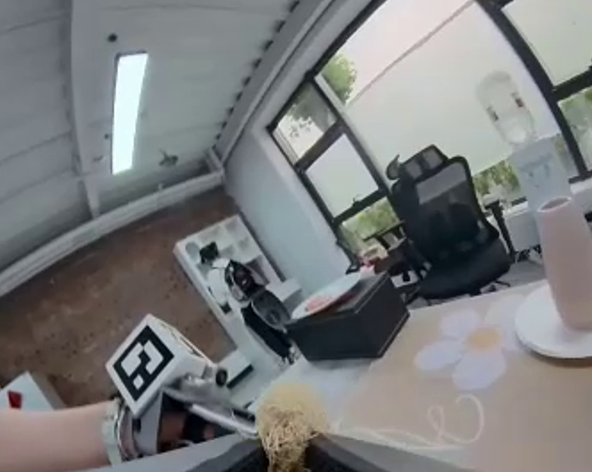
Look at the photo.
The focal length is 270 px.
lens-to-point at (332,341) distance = 18 inches
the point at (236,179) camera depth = 147 inches
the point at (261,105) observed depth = 119 inches
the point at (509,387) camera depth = 7 inches
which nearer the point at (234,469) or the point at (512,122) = The point at (234,469)
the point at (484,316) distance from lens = 13 inches
